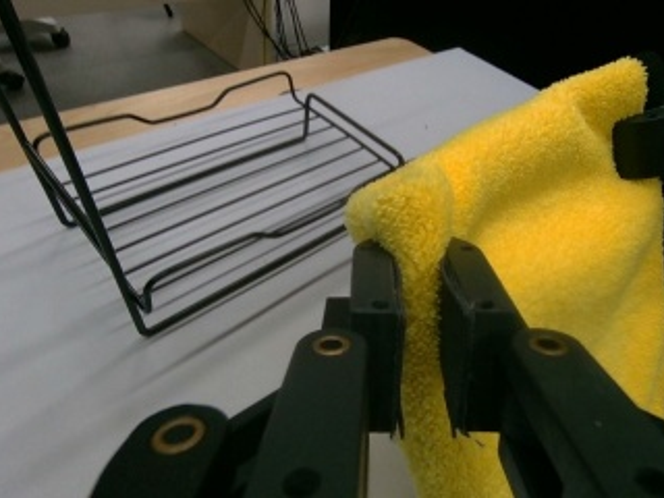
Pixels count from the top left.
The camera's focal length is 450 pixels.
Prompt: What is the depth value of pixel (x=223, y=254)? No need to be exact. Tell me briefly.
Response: Depth: 298 mm.

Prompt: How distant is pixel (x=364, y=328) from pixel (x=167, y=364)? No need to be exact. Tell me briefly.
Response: My estimate is 192 mm.

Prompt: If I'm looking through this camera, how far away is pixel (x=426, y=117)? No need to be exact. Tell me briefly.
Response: Looks like 455 mm.

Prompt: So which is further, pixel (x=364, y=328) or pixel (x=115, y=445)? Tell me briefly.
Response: It would be pixel (x=115, y=445).

